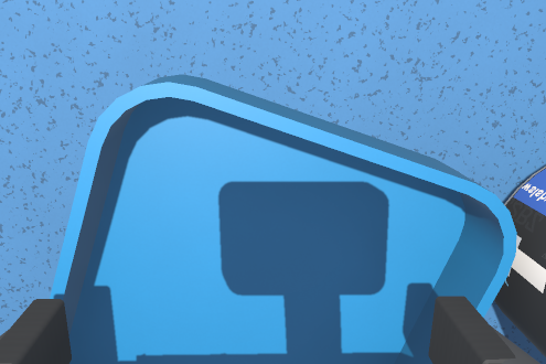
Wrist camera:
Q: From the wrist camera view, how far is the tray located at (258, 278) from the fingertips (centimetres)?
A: 3.8 centimetres from the fingertips.
